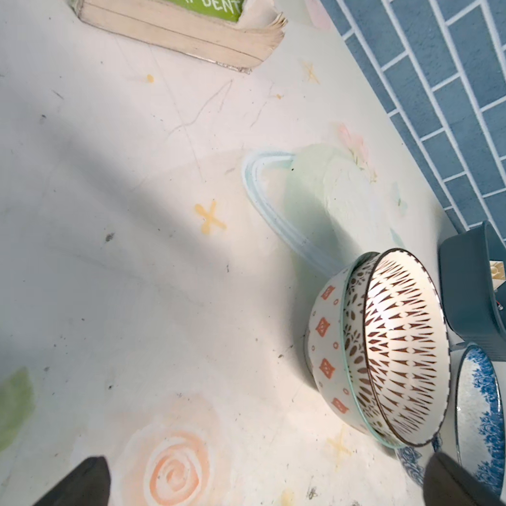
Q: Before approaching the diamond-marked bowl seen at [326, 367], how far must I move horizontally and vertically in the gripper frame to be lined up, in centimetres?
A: right by 3.6 centimetres, down by 4.3 centimetres
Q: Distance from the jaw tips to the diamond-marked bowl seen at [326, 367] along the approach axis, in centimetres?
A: about 8.4 centimetres
